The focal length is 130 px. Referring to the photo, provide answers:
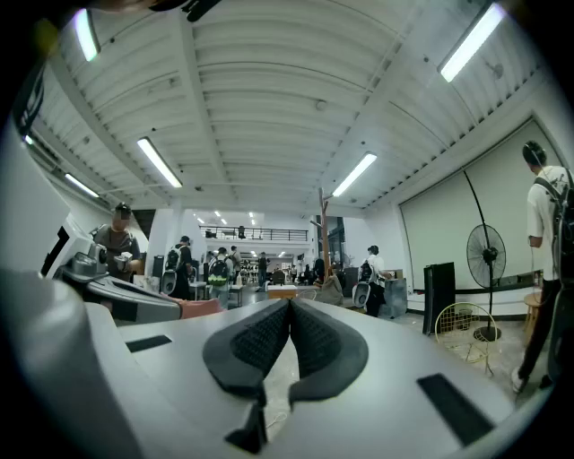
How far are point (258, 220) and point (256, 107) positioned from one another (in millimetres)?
5128

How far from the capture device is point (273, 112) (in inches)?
60.08

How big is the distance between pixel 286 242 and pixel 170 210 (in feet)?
17.113

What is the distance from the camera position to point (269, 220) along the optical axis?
7.102 m

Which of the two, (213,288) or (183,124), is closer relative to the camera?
(183,124)

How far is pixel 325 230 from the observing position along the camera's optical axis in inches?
37.19

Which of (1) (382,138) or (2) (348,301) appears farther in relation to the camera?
(2) (348,301)

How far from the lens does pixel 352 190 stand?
11.168 ft

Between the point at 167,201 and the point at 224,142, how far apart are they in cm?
305.5

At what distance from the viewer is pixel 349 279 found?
401.9 cm

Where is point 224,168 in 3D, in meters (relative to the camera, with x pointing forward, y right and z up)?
(2.539, -1.334, 1.294)

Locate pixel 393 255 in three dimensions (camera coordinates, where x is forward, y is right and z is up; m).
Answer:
(3.262, 2.975, -0.741)

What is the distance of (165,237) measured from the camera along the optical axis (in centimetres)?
366.5

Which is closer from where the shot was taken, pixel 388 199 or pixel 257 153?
pixel 257 153

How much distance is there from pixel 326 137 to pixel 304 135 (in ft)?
1.215

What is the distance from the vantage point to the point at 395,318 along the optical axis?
235.7cm

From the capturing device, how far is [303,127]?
176.9cm
